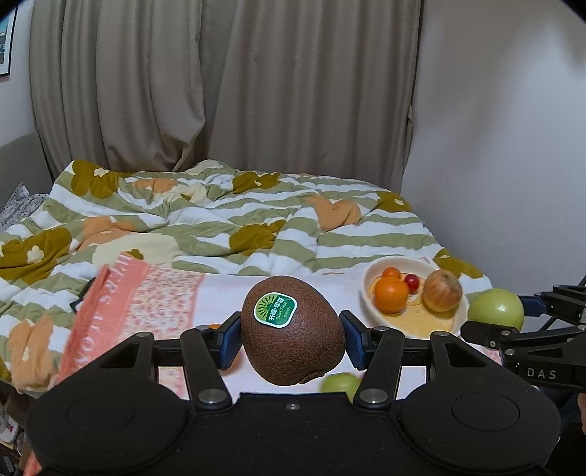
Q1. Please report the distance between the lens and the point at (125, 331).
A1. In camera coordinates, the point at (125, 331) has a depth of 0.333 metres.

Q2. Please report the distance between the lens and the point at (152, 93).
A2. In camera coordinates, the point at (152, 93) has a depth of 1.009 metres.

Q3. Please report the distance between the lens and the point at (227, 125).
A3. In camera coordinates, the point at (227, 125) has a depth of 1.274 metres.

